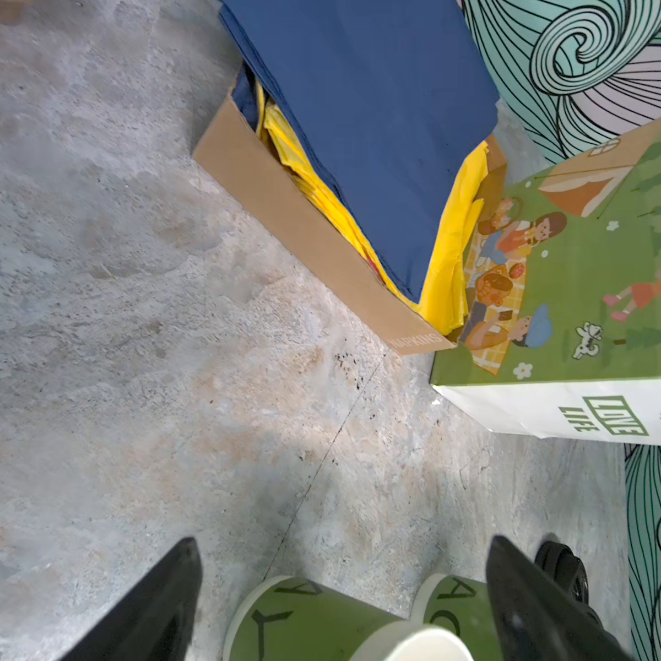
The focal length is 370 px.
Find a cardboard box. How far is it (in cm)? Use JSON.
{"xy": [233, 155], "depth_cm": 20.3}
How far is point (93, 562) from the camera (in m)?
0.17
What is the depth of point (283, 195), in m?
0.21
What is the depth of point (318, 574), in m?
0.24
